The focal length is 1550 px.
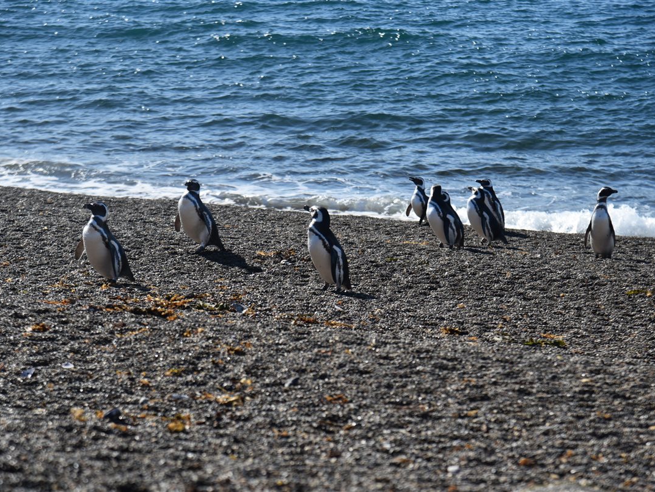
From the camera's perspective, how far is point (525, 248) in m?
19.6

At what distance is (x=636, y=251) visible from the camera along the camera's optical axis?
65.4ft

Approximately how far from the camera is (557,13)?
53184 mm

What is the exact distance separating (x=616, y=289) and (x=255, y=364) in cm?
617

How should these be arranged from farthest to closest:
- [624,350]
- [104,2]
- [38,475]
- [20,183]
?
1. [104,2]
2. [20,183]
3. [624,350]
4. [38,475]

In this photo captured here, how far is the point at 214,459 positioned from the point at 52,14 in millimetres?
53060

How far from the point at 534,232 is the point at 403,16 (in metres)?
31.1

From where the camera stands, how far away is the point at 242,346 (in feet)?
32.8

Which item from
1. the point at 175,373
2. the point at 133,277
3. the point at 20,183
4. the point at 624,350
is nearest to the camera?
the point at 175,373

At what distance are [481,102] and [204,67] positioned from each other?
10727 millimetres

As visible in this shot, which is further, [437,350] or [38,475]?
[437,350]

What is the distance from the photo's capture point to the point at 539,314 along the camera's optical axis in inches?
530

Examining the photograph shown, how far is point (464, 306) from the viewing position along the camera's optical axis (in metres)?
13.8

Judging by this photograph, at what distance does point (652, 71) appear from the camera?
41.9 metres

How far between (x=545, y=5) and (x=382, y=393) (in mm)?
48146

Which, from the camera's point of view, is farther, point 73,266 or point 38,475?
point 73,266

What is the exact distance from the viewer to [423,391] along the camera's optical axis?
8.77 m

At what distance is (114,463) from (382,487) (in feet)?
3.86

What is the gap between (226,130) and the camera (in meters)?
35.4

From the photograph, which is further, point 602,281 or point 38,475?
point 602,281

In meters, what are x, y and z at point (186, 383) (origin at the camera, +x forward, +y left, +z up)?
(8.89, 0.81, -0.79)

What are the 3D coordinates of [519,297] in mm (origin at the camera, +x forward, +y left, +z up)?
(14437, -1792, -476)

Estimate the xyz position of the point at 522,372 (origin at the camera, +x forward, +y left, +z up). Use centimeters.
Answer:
(930, -117, -76)
